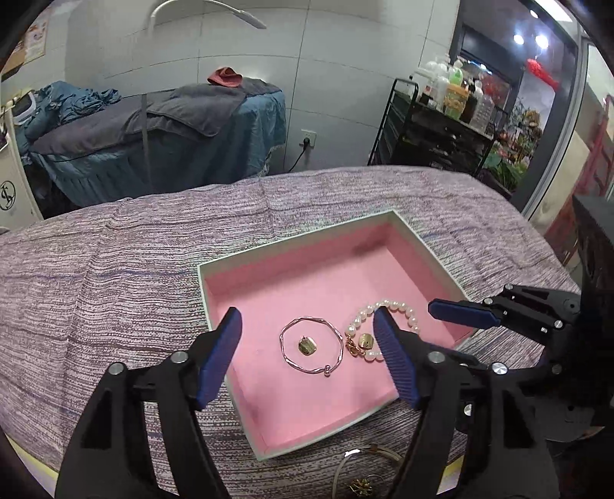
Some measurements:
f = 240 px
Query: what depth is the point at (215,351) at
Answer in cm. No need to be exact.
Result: about 8cm
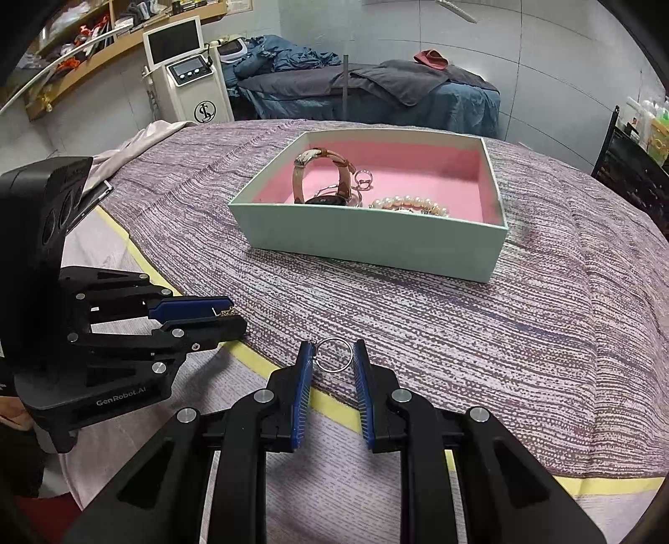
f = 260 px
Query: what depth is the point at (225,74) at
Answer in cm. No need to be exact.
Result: about 127cm
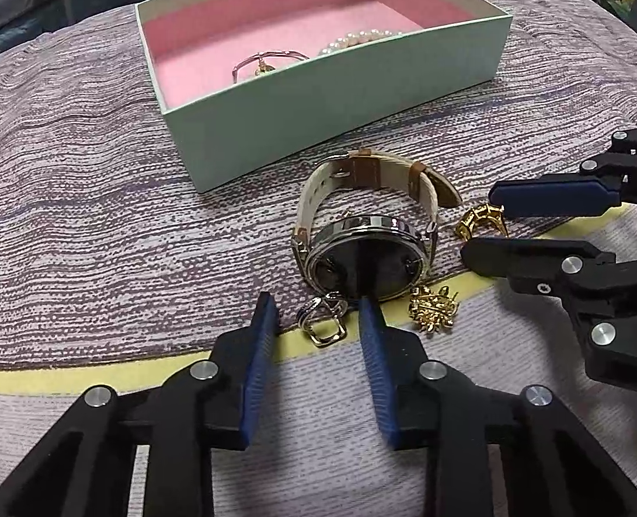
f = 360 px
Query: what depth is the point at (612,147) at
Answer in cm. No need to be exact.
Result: about 11cm
